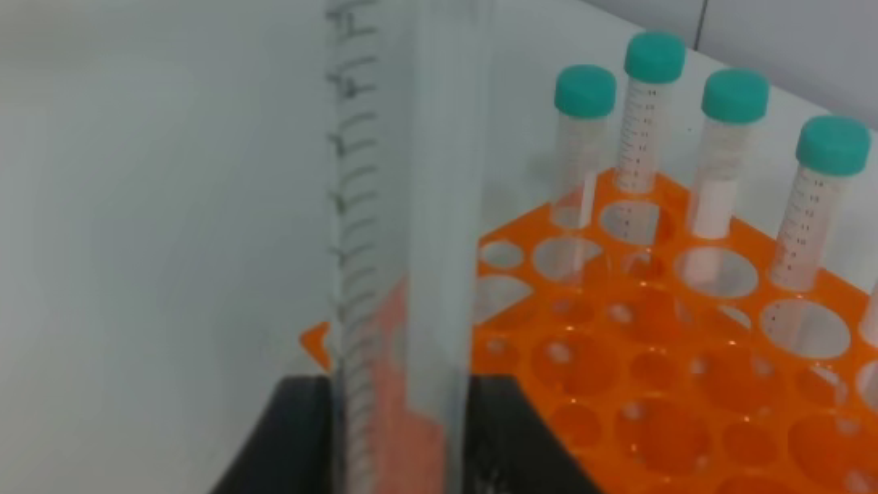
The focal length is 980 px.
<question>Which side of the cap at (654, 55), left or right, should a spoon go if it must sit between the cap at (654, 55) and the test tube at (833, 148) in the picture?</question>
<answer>right</answer>
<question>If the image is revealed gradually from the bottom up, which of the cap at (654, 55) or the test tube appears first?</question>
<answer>the test tube</answer>
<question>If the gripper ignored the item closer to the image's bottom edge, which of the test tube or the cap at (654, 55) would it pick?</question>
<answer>the cap</answer>
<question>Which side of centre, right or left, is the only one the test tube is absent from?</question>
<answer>left</answer>
